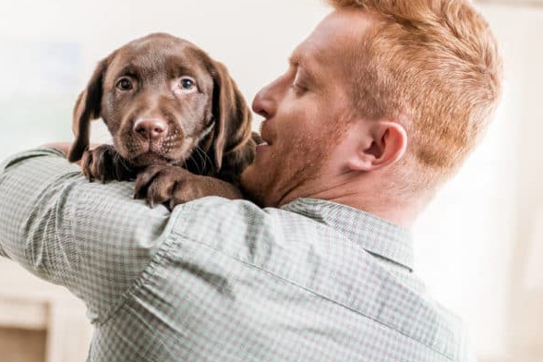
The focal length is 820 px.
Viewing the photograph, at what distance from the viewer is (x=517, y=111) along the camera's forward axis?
4231 millimetres

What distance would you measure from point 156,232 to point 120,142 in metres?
0.27

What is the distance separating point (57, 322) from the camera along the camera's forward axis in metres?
3.71

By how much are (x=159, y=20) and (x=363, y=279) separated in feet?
10.6

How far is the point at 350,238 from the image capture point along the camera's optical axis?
111 cm

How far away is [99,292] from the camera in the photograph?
38.5 inches

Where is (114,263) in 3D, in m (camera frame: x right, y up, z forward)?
(-0.18, -0.10, 0.96)

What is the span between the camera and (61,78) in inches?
162

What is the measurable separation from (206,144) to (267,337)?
486 mm

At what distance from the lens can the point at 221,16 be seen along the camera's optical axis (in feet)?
13.3

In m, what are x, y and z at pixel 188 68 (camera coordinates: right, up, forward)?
(-0.14, 0.18, 1.35)

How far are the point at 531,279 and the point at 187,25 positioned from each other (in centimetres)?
205

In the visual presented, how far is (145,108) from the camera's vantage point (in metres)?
1.25

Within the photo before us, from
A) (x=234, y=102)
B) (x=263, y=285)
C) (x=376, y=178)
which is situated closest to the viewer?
(x=263, y=285)

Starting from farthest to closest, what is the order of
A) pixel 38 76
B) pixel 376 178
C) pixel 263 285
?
pixel 38 76 > pixel 376 178 > pixel 263 285

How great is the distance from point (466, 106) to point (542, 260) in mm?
2883

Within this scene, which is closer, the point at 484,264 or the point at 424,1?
the point at 424,1

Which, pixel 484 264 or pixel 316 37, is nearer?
pixel 316 37

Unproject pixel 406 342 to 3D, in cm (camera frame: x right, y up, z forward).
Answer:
(17, -21, 105)

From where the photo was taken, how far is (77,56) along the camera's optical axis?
4100mm

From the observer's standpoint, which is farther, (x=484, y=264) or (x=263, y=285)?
(x=484, y=264)

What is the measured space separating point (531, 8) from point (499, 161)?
31.4 inches

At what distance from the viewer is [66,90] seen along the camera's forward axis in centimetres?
411
